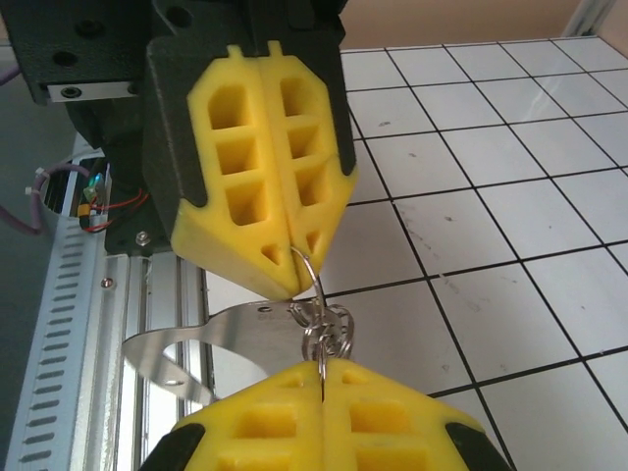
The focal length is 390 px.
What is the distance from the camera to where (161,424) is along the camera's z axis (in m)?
0.274

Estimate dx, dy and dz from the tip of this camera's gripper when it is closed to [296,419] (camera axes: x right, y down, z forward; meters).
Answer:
(-0.005, -0.004, -0.027)

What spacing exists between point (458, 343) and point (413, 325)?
1.55 inches

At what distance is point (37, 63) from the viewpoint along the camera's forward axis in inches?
3.94

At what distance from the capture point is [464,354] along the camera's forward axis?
31.7cm

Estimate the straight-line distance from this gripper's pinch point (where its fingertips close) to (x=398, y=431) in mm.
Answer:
25

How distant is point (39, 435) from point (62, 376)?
40 millimetres

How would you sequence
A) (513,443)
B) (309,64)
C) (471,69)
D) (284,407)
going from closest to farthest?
(284,407) < (309,64) < (513,443) < (471,69)

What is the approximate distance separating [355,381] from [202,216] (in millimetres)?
50

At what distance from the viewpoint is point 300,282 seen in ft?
0.346

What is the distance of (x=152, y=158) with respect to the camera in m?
0.106

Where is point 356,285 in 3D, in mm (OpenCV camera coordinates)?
(39, 41, 350)

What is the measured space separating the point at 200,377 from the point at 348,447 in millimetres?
264

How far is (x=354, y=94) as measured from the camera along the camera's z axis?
52.7 centimetres

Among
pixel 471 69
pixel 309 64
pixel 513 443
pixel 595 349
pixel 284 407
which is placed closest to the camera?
pixel 284 407

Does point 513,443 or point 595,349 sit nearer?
point 513,443

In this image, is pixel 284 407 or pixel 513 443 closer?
pixel 284 407

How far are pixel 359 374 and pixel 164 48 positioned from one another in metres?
0.083

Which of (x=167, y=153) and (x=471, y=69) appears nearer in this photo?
(x=167, y=153)

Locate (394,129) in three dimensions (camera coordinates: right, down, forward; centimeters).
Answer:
(10.2, -13.9, 48.7)

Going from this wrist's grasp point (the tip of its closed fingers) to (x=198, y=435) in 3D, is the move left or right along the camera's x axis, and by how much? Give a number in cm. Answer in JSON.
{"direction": "left", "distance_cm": 2.0}

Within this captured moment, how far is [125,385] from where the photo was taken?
288 mm

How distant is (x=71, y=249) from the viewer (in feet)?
1.159

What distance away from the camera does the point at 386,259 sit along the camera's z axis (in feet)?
1.211

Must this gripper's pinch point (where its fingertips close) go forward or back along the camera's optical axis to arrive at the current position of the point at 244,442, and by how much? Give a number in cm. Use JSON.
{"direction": "back", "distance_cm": 3.4}

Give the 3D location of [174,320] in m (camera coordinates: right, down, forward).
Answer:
(-0.116, 0.067, 0.320)

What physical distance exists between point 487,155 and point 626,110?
10.23 inches
